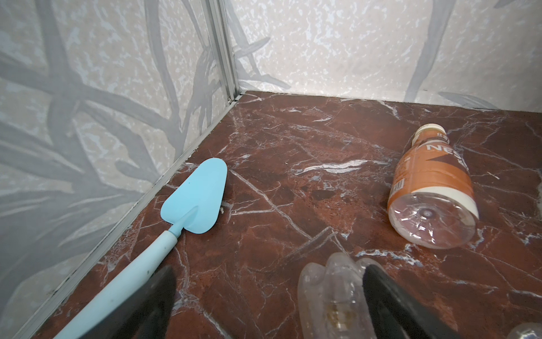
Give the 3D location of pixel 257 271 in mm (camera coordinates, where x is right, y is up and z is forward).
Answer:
(-11, -89, 177)

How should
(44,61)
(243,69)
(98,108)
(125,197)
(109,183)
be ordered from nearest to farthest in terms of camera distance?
(44,61)
(98,108)
(109,183)
(125,197)
(243,69)

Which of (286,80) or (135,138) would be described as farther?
(286,80)

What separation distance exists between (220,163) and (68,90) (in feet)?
0.60

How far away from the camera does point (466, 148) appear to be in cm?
25.8

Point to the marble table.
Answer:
(293,164)

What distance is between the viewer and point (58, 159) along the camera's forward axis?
0.701ft

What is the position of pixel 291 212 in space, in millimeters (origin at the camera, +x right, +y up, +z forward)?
(24, -46, 216)

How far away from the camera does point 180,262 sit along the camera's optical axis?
7.43 inches

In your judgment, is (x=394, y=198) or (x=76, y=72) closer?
(x=394, y=198)

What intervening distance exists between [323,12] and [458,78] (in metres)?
0.26

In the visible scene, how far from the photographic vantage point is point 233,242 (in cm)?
19.7

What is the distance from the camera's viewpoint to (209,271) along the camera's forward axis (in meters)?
0.18

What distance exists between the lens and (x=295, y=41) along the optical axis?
380 mm

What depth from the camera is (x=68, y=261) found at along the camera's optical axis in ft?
0.77

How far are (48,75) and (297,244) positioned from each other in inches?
11.96

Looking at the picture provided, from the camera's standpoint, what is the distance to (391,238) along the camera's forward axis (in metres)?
0.19

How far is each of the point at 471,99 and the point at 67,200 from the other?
2.093ft
